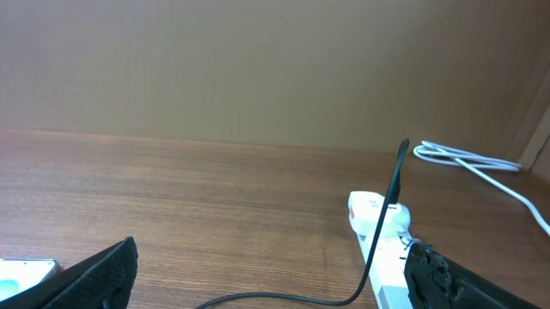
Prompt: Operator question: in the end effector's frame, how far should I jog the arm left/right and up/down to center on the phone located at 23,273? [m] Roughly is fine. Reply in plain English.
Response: To center the phone located at 23,273 on the tool axis, the gripper moves 0.26 m to the left and 0.16 m down.

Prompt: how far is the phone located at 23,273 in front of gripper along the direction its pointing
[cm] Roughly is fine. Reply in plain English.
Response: Along the tool axis, the phone located at 23,273 sits beyond the tool tip by 13 cm.

